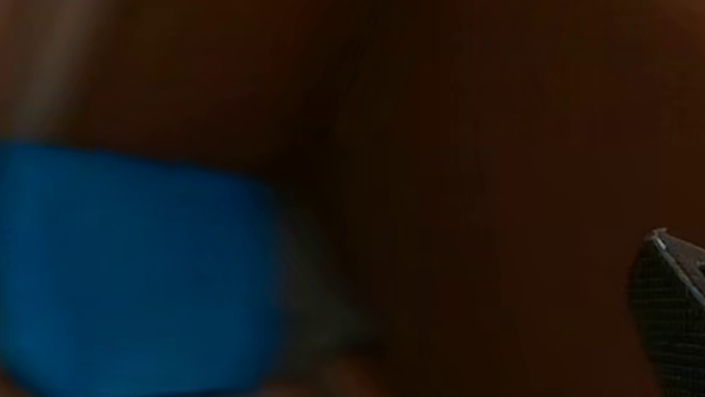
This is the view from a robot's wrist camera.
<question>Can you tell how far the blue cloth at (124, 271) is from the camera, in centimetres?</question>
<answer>70.7 centimetres</answer>
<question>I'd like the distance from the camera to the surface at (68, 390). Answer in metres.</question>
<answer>0.651 metres</answer>
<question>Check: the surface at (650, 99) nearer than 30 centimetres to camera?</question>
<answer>no</answer>
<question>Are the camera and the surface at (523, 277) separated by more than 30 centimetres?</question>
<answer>yes</answer>
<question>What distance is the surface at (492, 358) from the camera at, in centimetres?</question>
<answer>73.1 centimetres</answer>
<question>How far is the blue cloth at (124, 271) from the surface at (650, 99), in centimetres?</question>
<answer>44.2 centimetres</answer>
